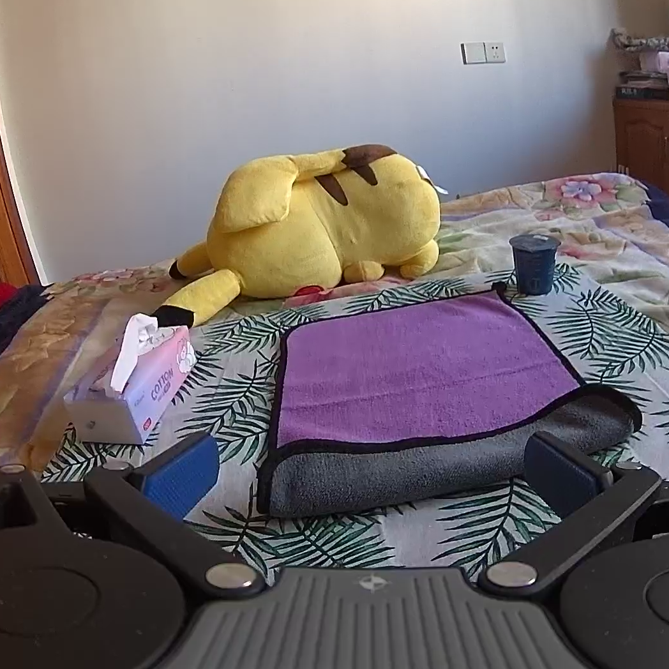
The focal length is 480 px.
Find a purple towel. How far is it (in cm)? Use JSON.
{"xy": [420, 368], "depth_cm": 46.9}
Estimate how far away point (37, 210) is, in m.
1.529
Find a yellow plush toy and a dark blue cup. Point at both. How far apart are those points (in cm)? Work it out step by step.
Yellow plush toy: pixel (325, 223), depth ≈ 72.7 cm
Dark blue cup: pixel (533, 262), depth ≈ 57.4 cm
Difference across the image ≈ 28.8 cm
Depth difference = 72.7 − 57.4 = 15.3 cm
Straight-line distance = √(difference across the image² + depth difference²) = √(28.8² + 15.3²) = 32.6 cm
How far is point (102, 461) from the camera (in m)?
0.390
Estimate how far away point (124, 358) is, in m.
0.411
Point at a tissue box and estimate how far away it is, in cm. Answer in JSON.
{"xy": [134, 388], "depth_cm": 40.4}
